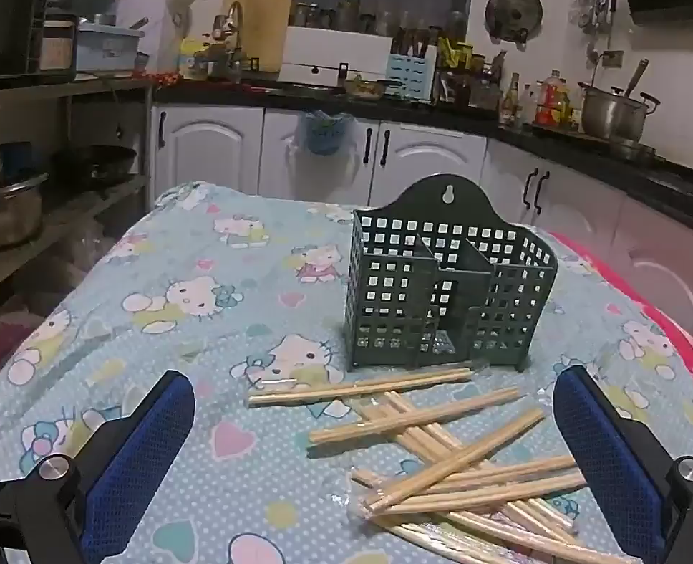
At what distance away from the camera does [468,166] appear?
1562mm

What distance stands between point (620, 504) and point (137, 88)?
1.572m

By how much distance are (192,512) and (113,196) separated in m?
1.249

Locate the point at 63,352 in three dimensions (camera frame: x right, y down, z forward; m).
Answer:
(-0.251, 0.065, 0.330)

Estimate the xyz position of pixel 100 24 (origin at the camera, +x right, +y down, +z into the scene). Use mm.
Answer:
(-786, -790, 1052)

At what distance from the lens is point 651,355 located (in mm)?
430

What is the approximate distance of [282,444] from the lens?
28.8 centimetres

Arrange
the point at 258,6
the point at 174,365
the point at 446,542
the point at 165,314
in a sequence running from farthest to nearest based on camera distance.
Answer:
the point at 258,6 → the point at 165,314 → the point at 174,365 → the point at 446,542

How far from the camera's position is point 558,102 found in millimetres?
1604

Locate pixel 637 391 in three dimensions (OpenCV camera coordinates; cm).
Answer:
(29.4, 11.6, 36.9)

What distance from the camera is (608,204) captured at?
32.97 inches

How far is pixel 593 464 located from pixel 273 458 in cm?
23.1

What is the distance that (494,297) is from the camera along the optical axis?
36.7cm

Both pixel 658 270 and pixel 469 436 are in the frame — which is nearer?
pixel 469 436

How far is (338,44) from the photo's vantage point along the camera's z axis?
1.852 metres

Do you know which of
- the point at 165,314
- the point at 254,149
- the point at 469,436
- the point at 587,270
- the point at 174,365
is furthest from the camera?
the point at 254,149

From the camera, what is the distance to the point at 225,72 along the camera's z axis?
5.716 ft

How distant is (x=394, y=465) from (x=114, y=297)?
1.094ft

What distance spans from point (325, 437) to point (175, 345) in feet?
0.561

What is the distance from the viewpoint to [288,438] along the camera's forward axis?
0.964 feet

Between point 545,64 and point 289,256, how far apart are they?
1.973m

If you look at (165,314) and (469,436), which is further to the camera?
(165,314)

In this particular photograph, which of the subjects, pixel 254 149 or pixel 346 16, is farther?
pixel 346 16
